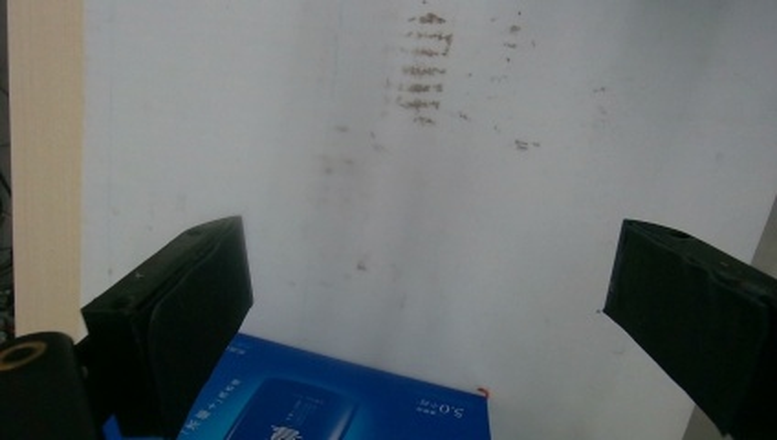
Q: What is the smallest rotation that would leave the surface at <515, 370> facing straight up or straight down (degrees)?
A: 0
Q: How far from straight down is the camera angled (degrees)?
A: 13
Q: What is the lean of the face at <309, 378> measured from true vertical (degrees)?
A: 1
